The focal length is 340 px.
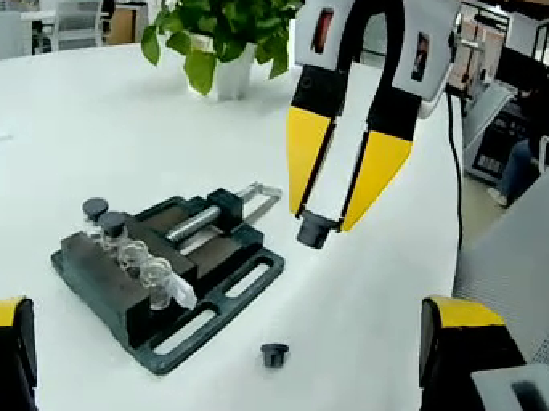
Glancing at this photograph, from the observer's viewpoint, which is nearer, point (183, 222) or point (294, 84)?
point (183, 222)

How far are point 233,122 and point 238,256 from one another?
1.157 feet

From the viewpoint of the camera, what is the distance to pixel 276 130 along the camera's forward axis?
57.6 centimetres

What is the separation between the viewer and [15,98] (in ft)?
1.614

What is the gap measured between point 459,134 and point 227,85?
654 mm

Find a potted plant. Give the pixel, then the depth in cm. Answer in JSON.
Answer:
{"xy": [220, 20], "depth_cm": 56.0}

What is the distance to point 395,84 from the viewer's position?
141 mm

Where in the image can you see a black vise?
(198, 297)

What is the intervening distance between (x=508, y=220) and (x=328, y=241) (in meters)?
0.212

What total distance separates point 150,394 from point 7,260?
16.5 cm

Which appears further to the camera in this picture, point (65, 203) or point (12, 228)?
point (65, 203)

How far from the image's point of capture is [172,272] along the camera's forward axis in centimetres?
20.2

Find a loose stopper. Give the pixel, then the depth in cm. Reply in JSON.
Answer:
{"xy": [275, 352], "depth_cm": 20.8}

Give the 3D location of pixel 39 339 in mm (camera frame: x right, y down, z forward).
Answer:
(-150, 98, 174)

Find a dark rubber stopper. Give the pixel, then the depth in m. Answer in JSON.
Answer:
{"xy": [309, 235], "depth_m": 0.151}

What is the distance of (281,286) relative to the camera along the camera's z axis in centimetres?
27.7

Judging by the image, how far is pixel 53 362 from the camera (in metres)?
0.166

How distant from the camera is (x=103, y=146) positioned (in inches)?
16.17

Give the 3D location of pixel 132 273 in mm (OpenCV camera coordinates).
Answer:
(-87, 45, 197)

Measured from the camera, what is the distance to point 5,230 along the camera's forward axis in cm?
23.9

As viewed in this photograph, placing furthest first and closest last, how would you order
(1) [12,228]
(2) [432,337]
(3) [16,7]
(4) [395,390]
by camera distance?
(3) [16,7], (1) [12,228], (4) [395,390], (2) [432,337]
